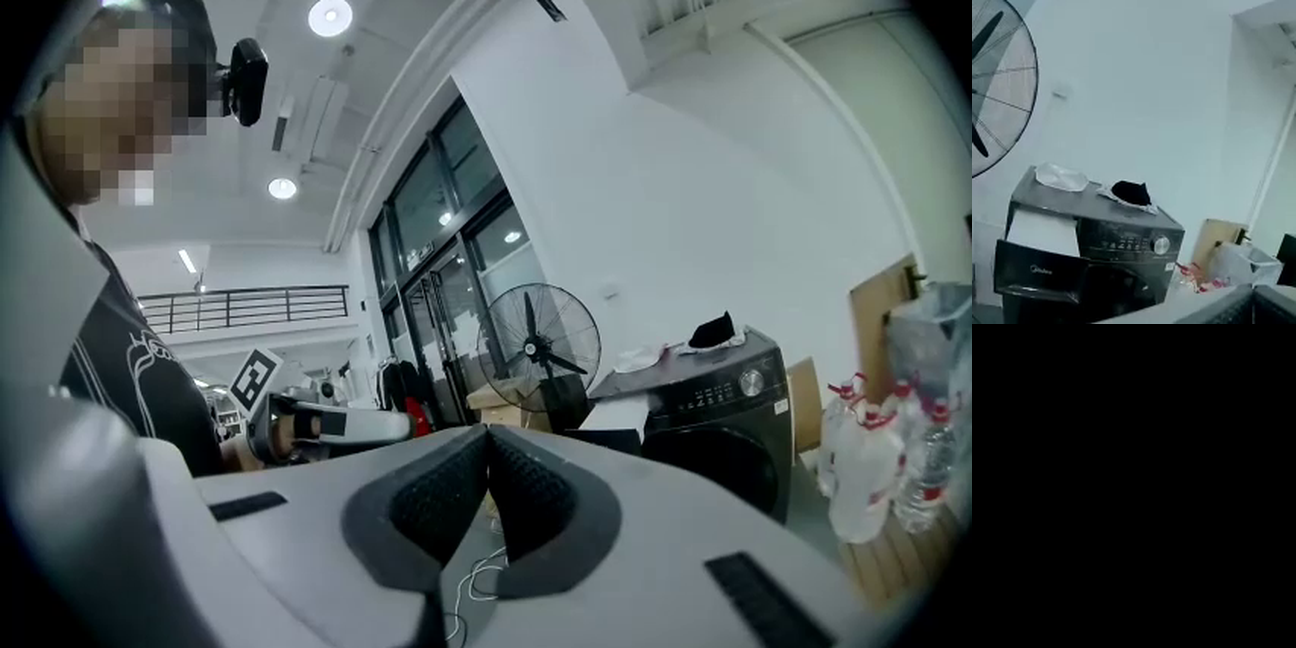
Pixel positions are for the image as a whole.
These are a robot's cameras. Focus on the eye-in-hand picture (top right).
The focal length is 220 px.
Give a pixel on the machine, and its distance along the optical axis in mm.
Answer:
[1085, 251], 723 mm

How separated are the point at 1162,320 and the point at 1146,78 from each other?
5.036 ft

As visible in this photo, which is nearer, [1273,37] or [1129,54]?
[1129,54]

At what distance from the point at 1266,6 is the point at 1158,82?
991 millimetres

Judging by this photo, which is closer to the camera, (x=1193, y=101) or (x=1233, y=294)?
(x=1233, y=294)

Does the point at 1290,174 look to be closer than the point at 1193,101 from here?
No

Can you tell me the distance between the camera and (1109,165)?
1521 millimetres

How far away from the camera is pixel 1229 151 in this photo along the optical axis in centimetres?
180.1

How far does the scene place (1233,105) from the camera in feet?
5.69

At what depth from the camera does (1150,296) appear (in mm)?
826

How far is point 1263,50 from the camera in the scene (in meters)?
1.72

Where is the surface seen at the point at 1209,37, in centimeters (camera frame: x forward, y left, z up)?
(154.3, -49.0, 97.9)

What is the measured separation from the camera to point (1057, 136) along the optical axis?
1.40 m

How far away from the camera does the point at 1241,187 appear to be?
1.92m

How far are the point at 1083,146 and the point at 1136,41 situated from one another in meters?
0.73

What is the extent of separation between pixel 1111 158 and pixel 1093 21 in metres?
0.84

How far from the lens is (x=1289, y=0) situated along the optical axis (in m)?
1.06

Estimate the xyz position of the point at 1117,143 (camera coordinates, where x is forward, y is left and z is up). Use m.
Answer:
(1.514, 0.108, 0.115)
